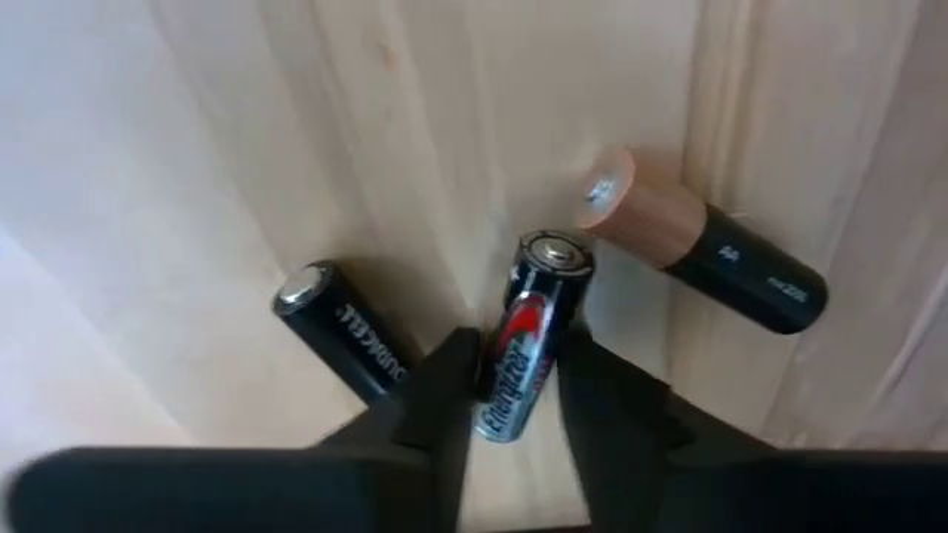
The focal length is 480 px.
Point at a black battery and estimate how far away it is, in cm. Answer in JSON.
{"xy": [350, 333], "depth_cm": 8.7}
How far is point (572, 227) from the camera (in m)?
0.08
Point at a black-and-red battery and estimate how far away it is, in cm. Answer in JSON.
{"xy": [528, 344], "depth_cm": 8.7}
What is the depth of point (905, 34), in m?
0.07
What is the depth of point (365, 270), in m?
0.09
